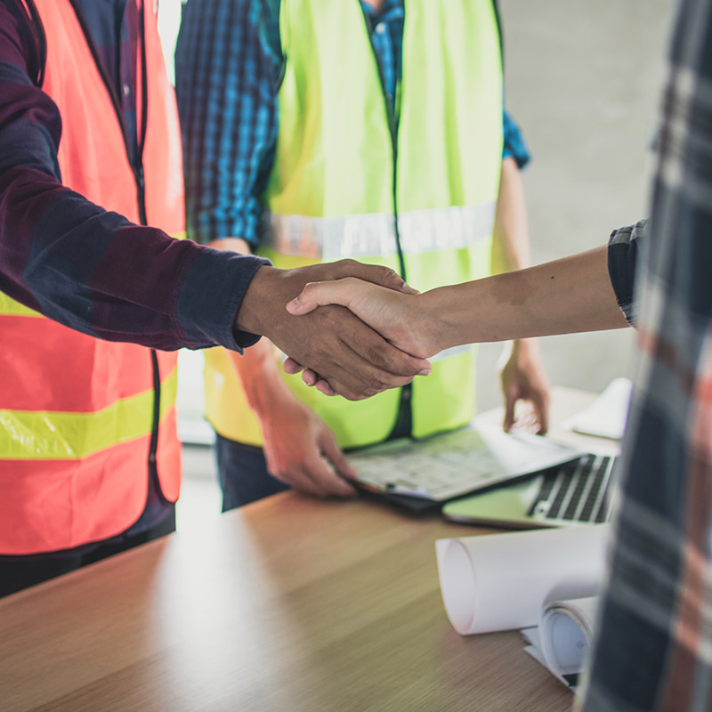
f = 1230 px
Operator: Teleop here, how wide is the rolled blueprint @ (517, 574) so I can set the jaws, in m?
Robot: roughly 0.09 m
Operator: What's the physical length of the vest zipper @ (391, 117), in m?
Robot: roughly 0.57 m
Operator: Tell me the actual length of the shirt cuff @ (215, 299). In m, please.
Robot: roughly 0.10 m
